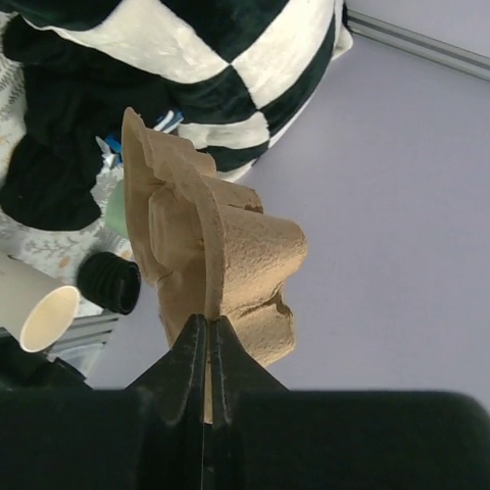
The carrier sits 5.6in from the camera.
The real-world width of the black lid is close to 4.4in.
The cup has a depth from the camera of 18.6in.
